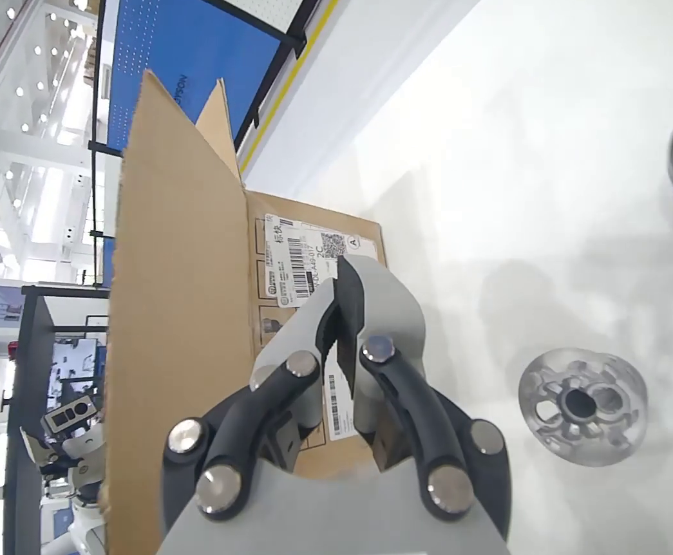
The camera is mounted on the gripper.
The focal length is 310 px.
Is the gap between the camera and the metal hub located at (x=582, y=405) smaller than 21cm?
[A] Yes
[B] No
A
Estimate the distance from the camera to point (x=672, y=520).
[A] 8.6cm
[B] 15.0cm
[C] 4.9cm
B
Length of the straight line joining point (x=326, y=57) and the metal hub located at (x=582, y=405)?
[A] 374.0cm
[B] 212.3cm
B
How far does point (x=333, y=294) lie from the point of view of this shot?
[A] 11.6cm
[B] 5.6cm
A
distance from camera to point (x=9, y=327)?
[A] 200.6cm
[B] 294.5cm
B
